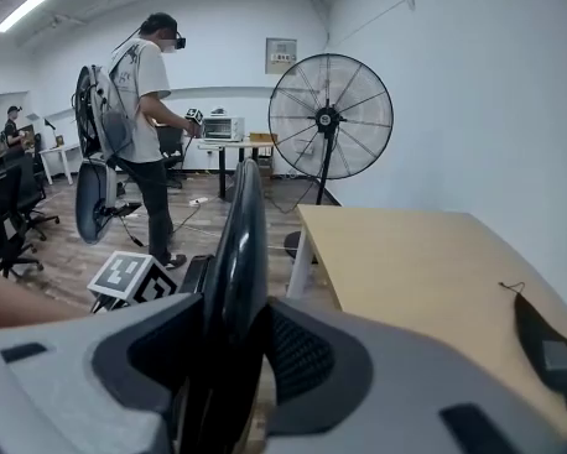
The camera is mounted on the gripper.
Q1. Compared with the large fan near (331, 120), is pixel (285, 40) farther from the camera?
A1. Yes.

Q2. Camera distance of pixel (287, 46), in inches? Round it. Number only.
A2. 86

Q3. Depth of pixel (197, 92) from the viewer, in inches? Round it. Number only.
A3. 92

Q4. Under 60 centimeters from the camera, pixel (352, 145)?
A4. No.

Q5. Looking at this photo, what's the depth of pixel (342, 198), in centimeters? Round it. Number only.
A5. 245

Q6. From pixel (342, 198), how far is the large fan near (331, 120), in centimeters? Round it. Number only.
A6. 149

